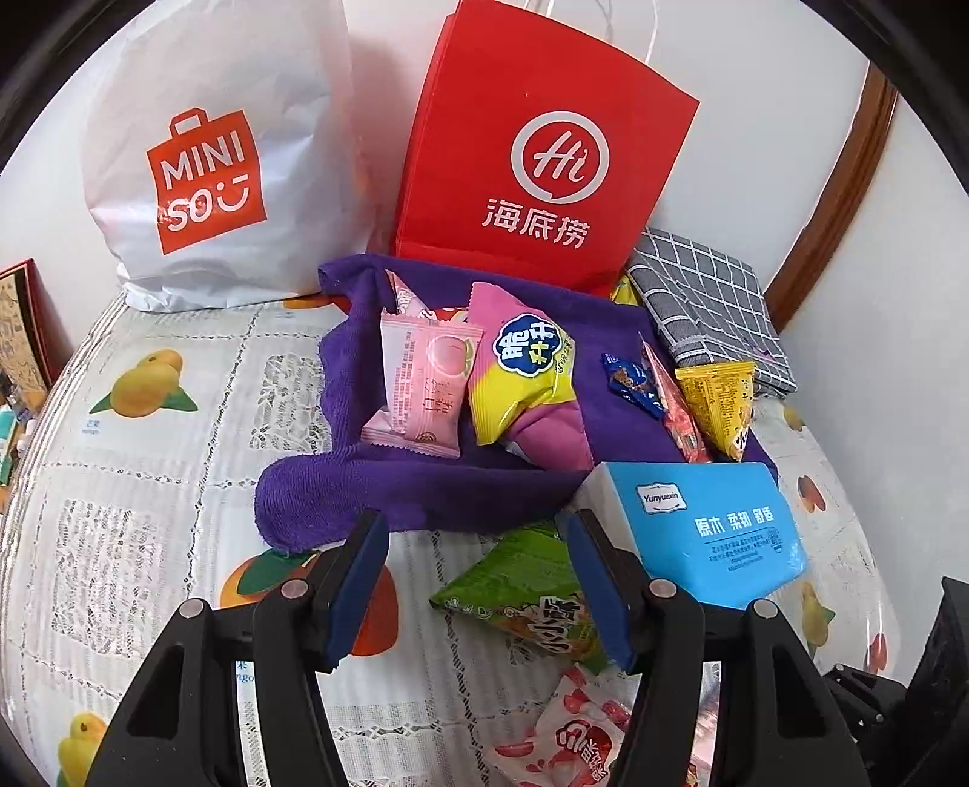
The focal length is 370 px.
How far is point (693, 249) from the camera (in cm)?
43.1
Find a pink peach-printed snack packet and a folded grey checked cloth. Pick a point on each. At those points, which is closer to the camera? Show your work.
Pink peach-printed snack packet: pixel (424, 382), depth: about 18.3 cm
Folded grey checked cloth: pixel (709, 303), depth: about 40.6 cm
Depths: 18.3 < 40.6
Closer to the camera: pink peach-printed snack packet
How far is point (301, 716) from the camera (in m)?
0.040
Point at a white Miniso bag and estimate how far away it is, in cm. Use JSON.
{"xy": [212, 158], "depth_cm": 15.1}
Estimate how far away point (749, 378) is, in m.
0.237
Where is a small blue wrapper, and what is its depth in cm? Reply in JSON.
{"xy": [630, 382], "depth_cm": 29.1}
